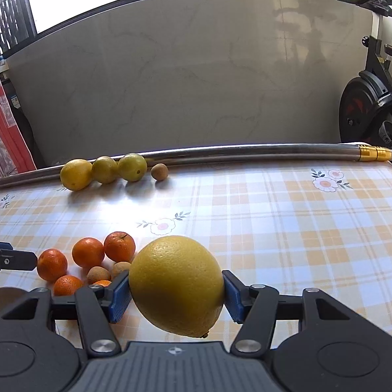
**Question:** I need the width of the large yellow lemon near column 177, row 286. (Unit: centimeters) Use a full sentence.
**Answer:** For the large yellow lemon near column 177, row 286, the width is 5.0 cm.

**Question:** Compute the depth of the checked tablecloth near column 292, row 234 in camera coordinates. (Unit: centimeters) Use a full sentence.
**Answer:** From the lens, the checked tablecloth near column 292, row 234 is about 25.3 cm away.

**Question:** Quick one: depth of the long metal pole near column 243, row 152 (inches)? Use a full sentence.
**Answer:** The z-distance from the camera to the long metal pole near column 243, row 152 is 15.0 in.

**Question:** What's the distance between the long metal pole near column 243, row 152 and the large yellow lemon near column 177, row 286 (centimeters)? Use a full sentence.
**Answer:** The straight-line distance between the long metal pole near column 243, row 152 and the large yellow lemon near column 177, row 286 is 32.5 cm.

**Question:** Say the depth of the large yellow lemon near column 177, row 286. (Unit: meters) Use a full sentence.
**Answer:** The z-distance from the camera to the large yellow lemon near column 177, row 286 is 0.105 m.

